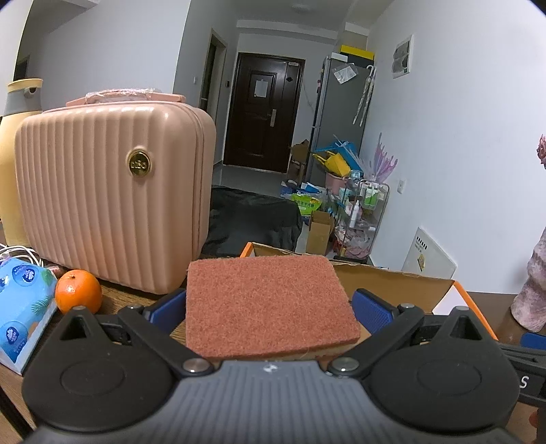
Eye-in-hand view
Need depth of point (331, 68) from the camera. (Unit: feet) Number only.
7.5
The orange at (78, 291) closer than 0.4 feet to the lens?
nope
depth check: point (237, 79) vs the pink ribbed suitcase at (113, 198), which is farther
point (237, 79)
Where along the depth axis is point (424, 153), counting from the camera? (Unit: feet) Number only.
4.2
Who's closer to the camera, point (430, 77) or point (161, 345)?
point (161, 345)
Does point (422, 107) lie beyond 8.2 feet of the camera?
nope
